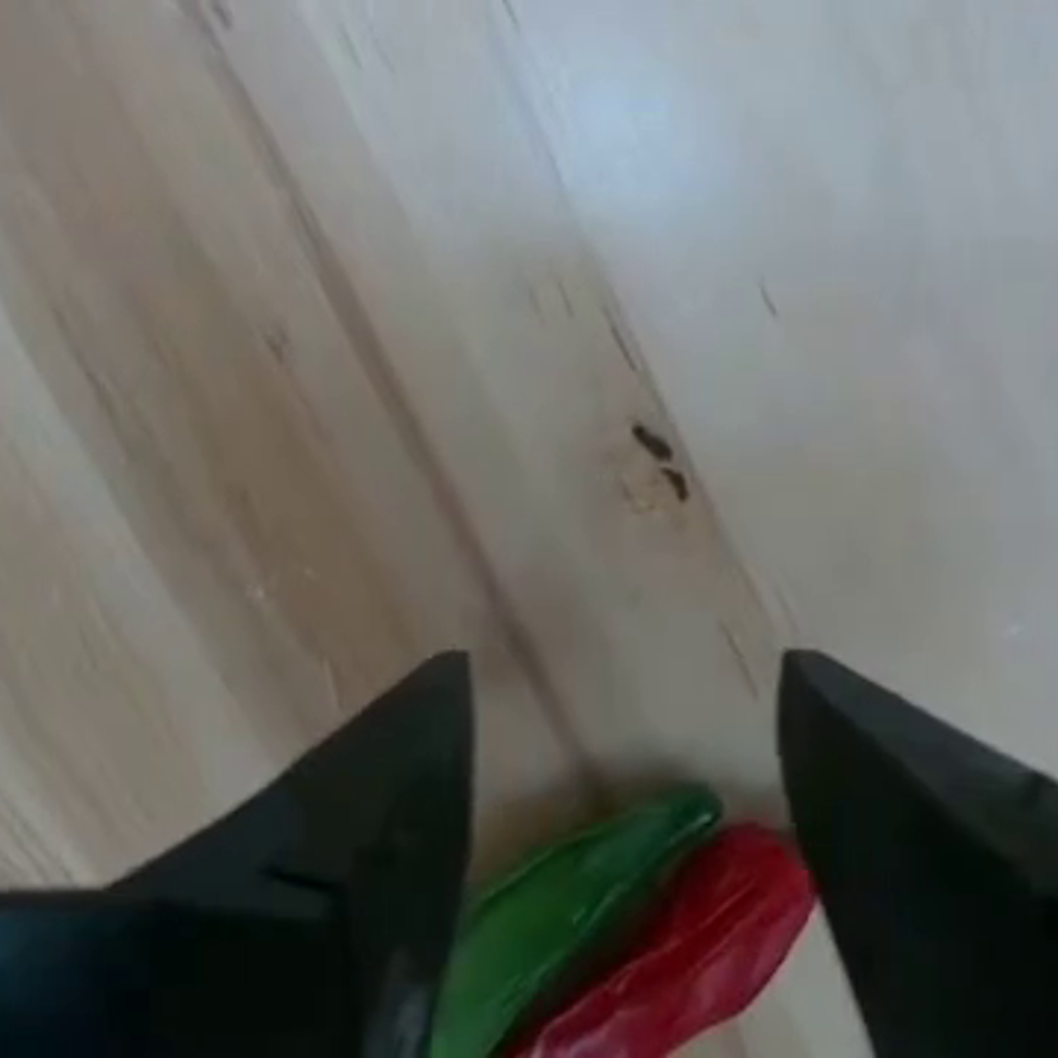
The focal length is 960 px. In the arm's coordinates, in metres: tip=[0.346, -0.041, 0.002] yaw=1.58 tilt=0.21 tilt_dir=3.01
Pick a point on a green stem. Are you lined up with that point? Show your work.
Green stem: pixel (545, 918)
Where the gripper would land: (625, 678)
Gap right in the image: about -0.009 m
Gap up in the image: about -0.027 m
Image right, in the arm's axes = (cos(yaw), sin(yaw)) = (cos(1.58), sin(1.58)) = (-0.009, 1.000)
Image up, in the arm's axes = (-sin(yaw), cos(yaw)) = (-1.000, -0.009)
Move = gap right * image right + gap up * image up = -0.009 * (-0.009, 1.000) + (-0.027) * (-1.000, -0.009) = (0.027, -0.009) m
Goal = tip + move = (0.346, -0.041) + (0.027, -0.009) = (0.373, -0.050) m
Length of the move = sqrt(0.027^2 + (-0.009)^2) = 0.028 m
Lined up (within 0.02 m)? 0.028 >= 0.02, so no
